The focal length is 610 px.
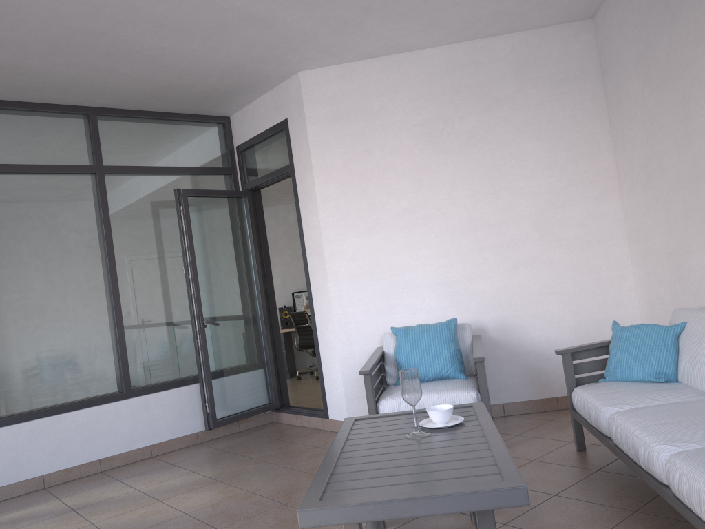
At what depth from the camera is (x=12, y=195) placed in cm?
459

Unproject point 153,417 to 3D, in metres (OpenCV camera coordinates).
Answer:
(-1.62, 1.25, 4.99)

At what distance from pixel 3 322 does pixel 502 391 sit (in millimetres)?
3736

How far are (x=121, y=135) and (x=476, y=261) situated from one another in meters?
3.13

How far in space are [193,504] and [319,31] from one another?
3.15m

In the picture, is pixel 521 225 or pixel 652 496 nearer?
pixel 652 496

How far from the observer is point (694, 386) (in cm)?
302

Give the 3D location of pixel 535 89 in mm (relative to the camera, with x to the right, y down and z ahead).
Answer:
(1405, -1337, 4676)

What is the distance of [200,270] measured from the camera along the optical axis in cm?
516

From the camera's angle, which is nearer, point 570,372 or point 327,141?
point 570,372

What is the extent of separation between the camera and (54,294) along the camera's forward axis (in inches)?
185

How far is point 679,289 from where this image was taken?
12.5 feet

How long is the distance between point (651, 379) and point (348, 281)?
231 cm

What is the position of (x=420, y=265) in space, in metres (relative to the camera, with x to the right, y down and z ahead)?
(0.53, 0.01, 4.74)

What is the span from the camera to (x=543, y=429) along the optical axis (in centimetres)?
414

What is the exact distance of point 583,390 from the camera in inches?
133

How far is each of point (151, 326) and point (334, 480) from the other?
339cm

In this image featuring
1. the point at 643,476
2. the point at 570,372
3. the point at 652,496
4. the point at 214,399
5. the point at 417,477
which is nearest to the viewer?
the point at 417,477

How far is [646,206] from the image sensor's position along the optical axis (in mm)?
4123

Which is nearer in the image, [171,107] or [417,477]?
[417,477]

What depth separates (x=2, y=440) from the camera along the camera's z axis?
4.31 metres

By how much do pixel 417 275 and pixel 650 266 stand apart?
164 centimetres

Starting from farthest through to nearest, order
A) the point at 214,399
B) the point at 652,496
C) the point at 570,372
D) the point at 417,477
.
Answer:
the point at 214,399, the point at 570,372, the point at 652,496, the point at 417,477
